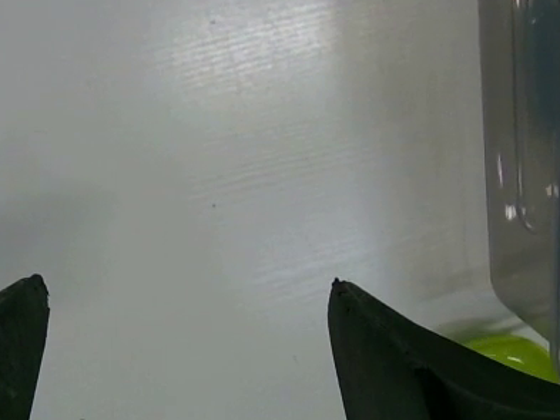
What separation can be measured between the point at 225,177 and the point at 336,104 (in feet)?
0.252

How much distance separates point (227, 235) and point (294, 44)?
11.2 cm

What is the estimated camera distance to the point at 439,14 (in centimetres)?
33.8

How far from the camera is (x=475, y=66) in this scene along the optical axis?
0.356 m

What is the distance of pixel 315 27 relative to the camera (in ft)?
1.022

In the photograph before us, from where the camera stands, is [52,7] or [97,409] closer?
[52,7]

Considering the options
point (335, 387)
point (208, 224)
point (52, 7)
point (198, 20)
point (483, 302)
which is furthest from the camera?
point (483, 302)

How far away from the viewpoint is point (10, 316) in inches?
4.42

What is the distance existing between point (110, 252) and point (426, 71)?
0.697ft

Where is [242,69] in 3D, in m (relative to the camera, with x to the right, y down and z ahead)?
(-0.020, -0.076, 0.302)

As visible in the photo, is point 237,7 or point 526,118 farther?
point 526,118

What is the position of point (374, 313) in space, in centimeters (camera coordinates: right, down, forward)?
(1.9, 2.1, 11.7)

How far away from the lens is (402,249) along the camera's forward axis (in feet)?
1.210

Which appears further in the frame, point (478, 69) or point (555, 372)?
point (555, 372)

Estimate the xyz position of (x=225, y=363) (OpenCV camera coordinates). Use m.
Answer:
(-0.034, 0.095, 0.340)

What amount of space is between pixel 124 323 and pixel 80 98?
0.127 m

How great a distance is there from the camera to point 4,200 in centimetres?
27.0

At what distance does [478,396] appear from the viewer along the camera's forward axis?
2.91 inches

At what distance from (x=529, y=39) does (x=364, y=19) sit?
0.116m

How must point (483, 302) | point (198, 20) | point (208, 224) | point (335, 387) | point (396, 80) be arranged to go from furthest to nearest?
point (483, 302) > point (335, 387) > point (396, 80) > point (208, 224) > point (198, 20)

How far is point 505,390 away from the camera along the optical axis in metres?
0.078

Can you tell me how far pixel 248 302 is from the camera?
33.6 centimetres

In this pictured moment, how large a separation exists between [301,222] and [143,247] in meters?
0.095
